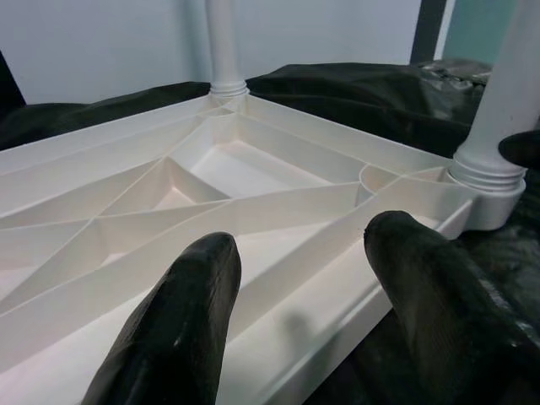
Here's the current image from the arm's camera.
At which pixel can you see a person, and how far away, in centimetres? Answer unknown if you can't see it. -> unknown
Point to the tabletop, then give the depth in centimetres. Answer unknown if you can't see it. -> (337, 337), 15.0 cm
